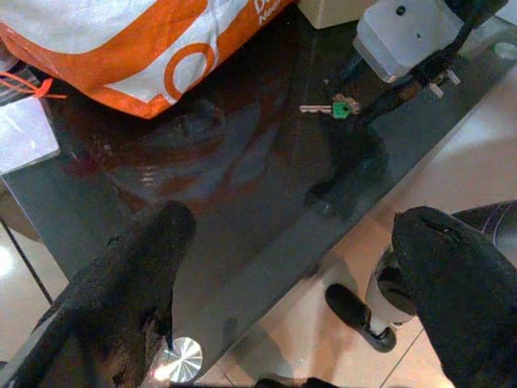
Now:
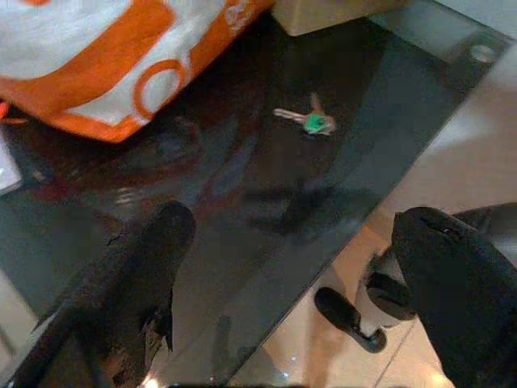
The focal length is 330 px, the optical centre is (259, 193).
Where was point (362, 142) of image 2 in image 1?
[380, 130]
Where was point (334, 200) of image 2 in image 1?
[350, 183]
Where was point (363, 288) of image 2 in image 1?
[374, 283]
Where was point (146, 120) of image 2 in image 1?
[175, 99]
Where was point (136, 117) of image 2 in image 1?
[166, 96]
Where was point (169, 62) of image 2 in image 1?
[199, 46]
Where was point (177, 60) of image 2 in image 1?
[206, 44]
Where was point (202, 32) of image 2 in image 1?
[230, 19]
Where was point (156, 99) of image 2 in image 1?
[185, 81]
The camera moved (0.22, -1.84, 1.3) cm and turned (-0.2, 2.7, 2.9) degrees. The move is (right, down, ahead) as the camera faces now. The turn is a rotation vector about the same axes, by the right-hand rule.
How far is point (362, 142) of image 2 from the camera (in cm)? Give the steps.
Match in image 1: (380, 130)
Lens distortion: small
With the camera's turn undone = (380, 130) rotated by (0.2, -2.7, -2.9) degrees = (359, 124)
Disparity in y = 124 − 142 = -18 px
Pixels from centre = 124 − 193 = -69 px
Depth = (focal length × move down − pixels from centre × move ahead) ÷ disparity = (330 × (-1.84) − (-69) × 1.3) ÷ (-18) = (-607.2 − (-89.7)) ÷ (-18) = -517.5 ÷ (-18) = 28.8 cm
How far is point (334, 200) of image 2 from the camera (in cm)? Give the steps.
Match in image 1: (350, 183)
Lens distortion: small
With the camera's turn undone = (350, 183) rotated by (0.2, -2.7, -2.9) degrees = (333, 178)
Disparity in y = 178 − 200 = -22 px
Pixels from centre = 178 − 193 = -15 px
Depth = (focal length × move down − pixels from centre × move ahead) ÷ disparity = (330 × (-1.84) − (-15) × 1.3) ÷ (-22) = (-607.2 − (-19.5)) ÷ (-22) = -587.7 ÷ (-22) = 26.7 cm
